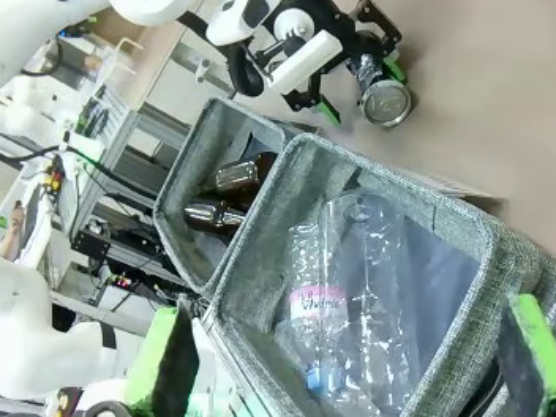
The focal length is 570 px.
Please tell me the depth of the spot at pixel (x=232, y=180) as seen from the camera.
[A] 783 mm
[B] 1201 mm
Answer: [A] 783 mm
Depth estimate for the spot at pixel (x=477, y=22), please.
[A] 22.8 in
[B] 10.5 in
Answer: [A] 22.8 in
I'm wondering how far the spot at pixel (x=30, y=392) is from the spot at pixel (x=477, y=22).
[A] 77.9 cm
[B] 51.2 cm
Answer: [A] 77.9 cm
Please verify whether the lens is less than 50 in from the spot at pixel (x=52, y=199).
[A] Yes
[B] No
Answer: [B] No
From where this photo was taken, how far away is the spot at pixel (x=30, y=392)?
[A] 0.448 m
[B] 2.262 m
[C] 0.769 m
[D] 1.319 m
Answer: [C] 0.769 m
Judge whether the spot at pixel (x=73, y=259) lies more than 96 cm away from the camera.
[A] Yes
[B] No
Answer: [A] Yes
